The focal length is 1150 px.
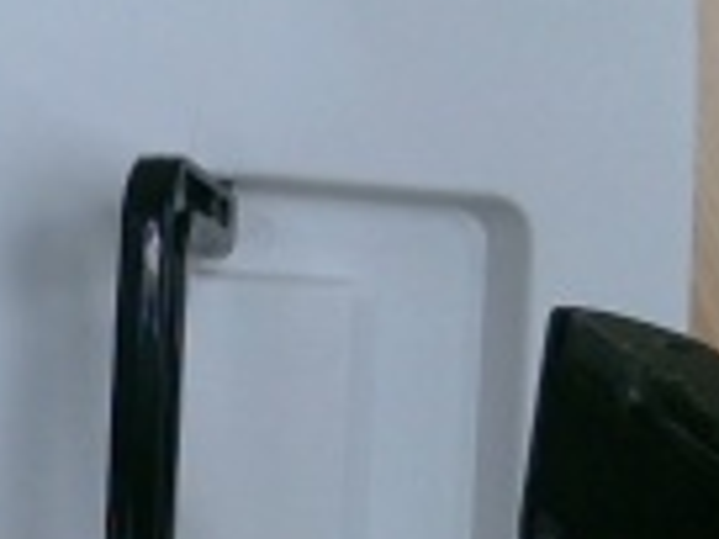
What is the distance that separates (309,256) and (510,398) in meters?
0.043

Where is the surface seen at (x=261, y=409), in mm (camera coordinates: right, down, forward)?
(-16, 23, 189)

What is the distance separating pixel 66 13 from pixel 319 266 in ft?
0.192

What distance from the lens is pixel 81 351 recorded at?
17.3 cm

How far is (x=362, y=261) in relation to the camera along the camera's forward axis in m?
0.199

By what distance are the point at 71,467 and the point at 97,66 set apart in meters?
0.062

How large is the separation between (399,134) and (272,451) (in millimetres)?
56

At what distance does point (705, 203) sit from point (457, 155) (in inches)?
2.99

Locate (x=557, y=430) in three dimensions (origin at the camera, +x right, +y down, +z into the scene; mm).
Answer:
(16, 14, 103)

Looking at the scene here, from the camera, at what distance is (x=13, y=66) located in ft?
0.554

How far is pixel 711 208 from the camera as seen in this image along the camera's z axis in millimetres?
257

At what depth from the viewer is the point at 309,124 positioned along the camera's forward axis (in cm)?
19.0

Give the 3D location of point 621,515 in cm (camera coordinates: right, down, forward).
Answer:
(1.9, 1.9, 9.5)

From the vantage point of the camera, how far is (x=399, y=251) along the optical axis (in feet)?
0.662

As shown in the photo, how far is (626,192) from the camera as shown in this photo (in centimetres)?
21.6

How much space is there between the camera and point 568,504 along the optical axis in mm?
102

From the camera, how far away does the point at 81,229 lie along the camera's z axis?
173 mm
